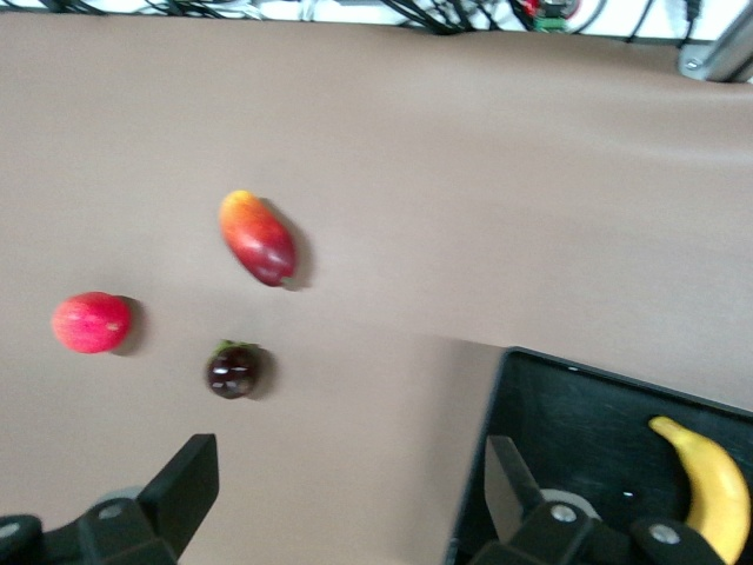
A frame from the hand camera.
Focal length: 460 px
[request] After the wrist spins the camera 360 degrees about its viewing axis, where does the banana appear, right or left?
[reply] right
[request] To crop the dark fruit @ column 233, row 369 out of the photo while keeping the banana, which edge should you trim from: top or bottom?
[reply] top
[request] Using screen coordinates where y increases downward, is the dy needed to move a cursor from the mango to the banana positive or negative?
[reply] positive
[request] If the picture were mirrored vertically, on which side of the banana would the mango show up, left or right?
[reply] left
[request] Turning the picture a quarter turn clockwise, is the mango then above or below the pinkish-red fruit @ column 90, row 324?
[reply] below
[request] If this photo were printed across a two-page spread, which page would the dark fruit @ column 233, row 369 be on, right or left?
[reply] left
